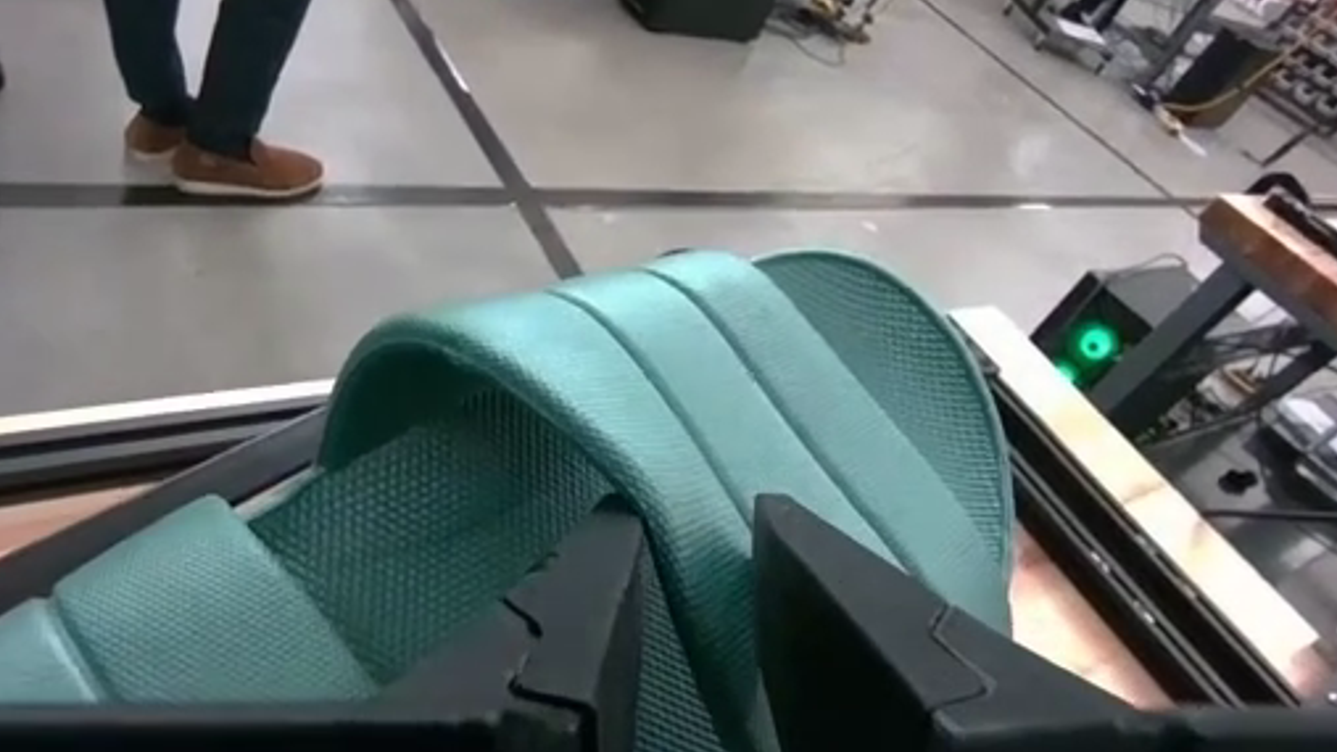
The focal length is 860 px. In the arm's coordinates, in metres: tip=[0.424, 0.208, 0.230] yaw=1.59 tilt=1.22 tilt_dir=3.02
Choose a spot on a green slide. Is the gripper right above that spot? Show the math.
Green slide: at (700, 381)
Spot straight below the gripper: (711, 539)
Gap right in the image: about -0.004 m
Gap up in the image: about 0.023 m
Image right, in the arm's axes = (cos(yaw), sin(yaw)) = (cos(1.59), sin(1.59)) = (-0.019, 1.000)
Image up, in the arm's axes = (-sin(yaw), cos(yaw)) = (-1.000, -0.019)
Move = gap right * image right + gap up * image up = -0.004 * (-0.019, 1.000) + 0.023 * (-1.000, -0.019) = (-0.023, -0.004) m
Target = tip + move = (0.424, 0.208) + (-0.023, -0.004) = (0.401, 0.204) m
Distance to move = sqrt((-0.023)^2 + (-0.004)^2) = 0.023 m
Lined up (within 0.02 m)? 0.023 >= 0.02, so no
